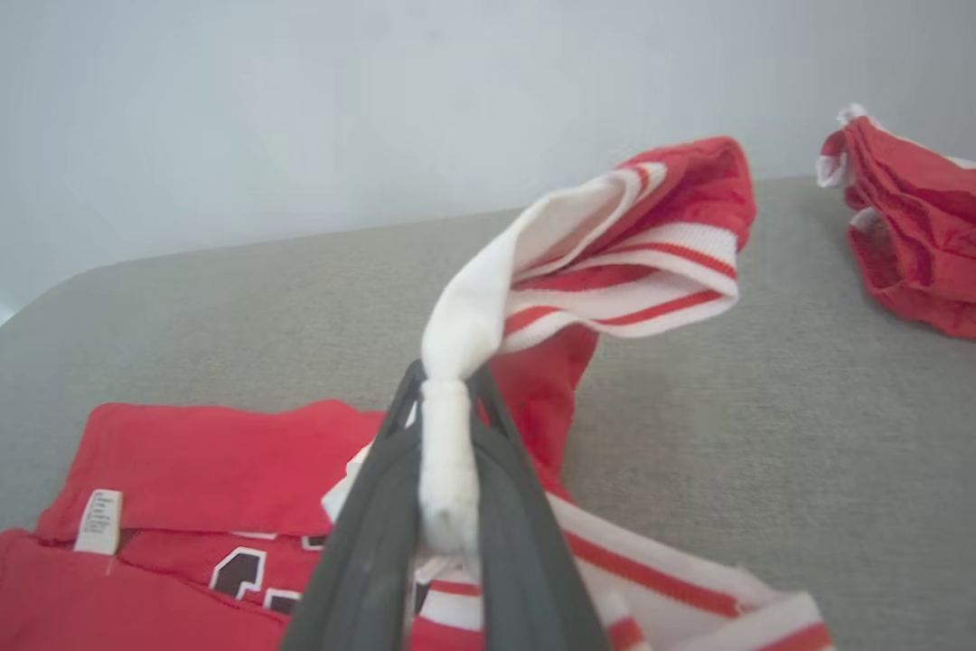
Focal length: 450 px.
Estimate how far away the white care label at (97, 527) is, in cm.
23.6
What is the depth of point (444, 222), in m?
0.417
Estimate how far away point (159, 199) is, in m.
0.667
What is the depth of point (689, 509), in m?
0.183
